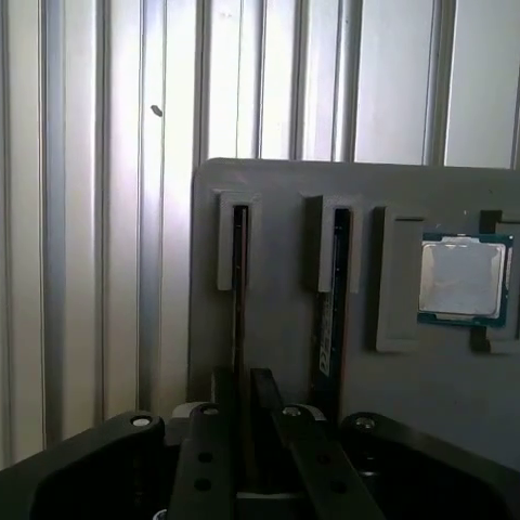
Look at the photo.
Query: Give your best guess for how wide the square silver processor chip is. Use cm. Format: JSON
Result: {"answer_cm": 3.2}
